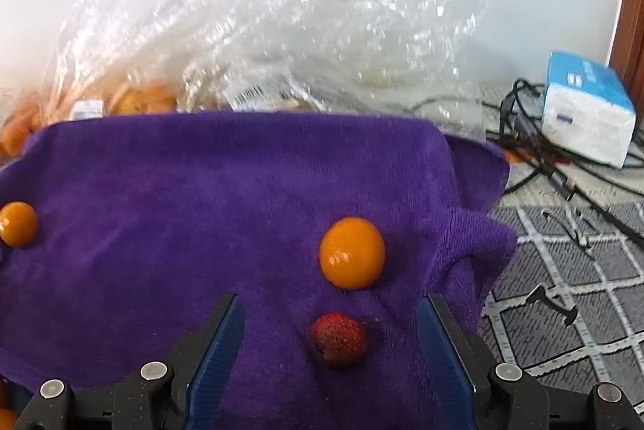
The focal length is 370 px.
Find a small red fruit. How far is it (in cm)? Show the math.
Pixel: (337, 338)
Edge pixels: (315, 348), (365, 330)
Size in pixels = √((365 − 315)² + (348 − 330)²) = 53 px
Actual size ≈ 2.1 cm
Depth = focal length × actual size ÷ size in pixels = 370 × 2.1 ÷ 53 = 14.7 cm
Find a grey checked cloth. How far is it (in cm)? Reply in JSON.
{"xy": [619, 278], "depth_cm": 17.0}
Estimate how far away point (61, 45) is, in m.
0.281
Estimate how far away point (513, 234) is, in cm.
14.2
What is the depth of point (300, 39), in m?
0.289
